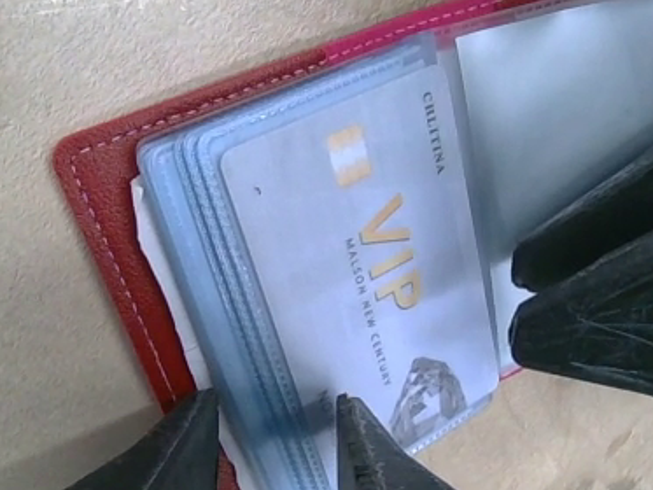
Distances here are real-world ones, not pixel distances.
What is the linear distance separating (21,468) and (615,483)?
20.9 centimetres

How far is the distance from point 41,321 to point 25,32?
0.172 feet

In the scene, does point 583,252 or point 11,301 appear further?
point 583,252

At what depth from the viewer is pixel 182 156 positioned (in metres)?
0.123

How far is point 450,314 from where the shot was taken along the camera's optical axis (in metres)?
0.163

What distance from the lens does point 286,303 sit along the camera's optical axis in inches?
5.51

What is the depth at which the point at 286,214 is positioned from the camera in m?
0.135

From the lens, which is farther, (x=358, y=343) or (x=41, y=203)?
(x=358, y=343)

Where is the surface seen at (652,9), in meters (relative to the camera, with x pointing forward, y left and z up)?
(0.157, -0.073, 0.052)

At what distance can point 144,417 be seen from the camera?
14.5 cm

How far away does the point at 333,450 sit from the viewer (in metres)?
0.155

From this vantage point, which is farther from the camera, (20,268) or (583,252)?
(583,252)

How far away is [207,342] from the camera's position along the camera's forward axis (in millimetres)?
138

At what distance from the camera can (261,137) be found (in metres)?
0.129

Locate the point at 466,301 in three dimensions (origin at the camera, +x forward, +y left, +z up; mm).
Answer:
(164, -34, -14)

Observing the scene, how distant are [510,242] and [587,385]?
0.085m

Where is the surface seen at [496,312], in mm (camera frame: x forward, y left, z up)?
(170, -42, -17)

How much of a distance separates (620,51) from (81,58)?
0.387 feet

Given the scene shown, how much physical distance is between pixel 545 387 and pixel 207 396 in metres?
0.121

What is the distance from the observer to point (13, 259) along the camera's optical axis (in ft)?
0.408

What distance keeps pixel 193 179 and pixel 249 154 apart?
0.011m
